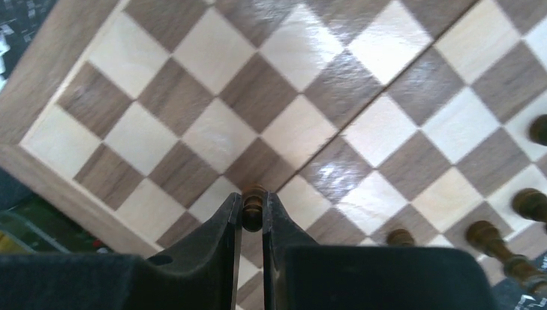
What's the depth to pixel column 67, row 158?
About 17.7 cm.
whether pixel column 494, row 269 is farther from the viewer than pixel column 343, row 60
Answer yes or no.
Yes.
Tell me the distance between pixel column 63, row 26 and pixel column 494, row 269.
About 27.5 cm.
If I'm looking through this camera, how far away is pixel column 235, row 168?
About 17.7 cm.
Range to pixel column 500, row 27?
About 15.4 cm.
